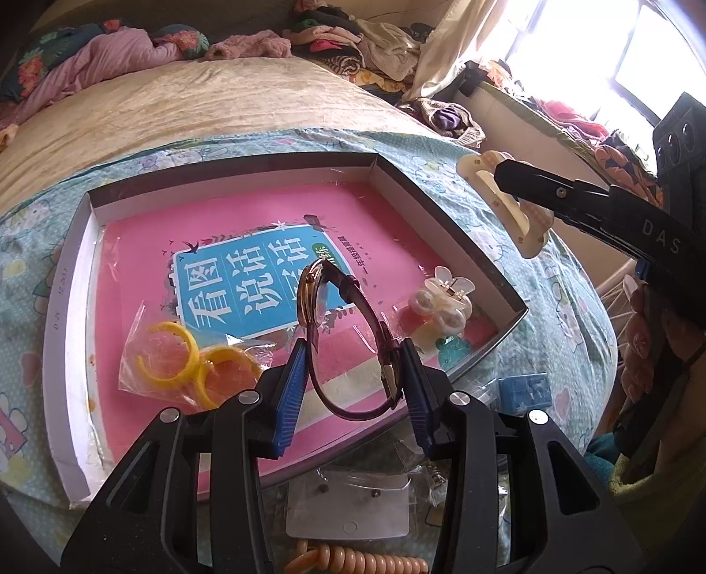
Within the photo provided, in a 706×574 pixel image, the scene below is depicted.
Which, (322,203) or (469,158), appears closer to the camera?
(469,158)

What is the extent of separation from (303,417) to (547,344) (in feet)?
0.75

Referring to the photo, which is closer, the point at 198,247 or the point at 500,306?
the point at 198,247

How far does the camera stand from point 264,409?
7.4cm

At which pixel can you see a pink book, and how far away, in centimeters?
(247,274), 17.2 centimeters

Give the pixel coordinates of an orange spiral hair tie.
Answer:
(353, 563)

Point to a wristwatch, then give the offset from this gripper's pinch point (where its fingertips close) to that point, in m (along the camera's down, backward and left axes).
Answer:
(316,300), offset (-0.026, 0.006, 0.016)

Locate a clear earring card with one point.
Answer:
(349, 504)

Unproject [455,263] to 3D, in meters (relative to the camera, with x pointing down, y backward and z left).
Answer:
(-0.016, -0.231, -0.092)

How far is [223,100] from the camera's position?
41.6 centimetres

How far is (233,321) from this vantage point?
0.491 feet

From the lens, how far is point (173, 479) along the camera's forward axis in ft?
0.14

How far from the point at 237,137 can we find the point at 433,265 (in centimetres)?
29.3

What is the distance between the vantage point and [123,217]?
168mm

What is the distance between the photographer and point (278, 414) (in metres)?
0.07

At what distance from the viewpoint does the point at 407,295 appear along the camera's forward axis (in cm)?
20.2

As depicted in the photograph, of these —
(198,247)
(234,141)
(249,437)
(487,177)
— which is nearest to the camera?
(249,437)

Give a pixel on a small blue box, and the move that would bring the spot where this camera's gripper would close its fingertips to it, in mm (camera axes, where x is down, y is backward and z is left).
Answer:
(525,391), offset (46, -28, -128)

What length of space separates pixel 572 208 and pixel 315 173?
0.752 ft

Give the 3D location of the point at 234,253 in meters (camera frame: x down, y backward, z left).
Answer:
(-0.021, -0.182, 0.085)

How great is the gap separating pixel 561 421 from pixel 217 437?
258mm

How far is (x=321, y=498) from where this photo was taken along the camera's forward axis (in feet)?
0.34

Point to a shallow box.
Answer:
[73, 309]
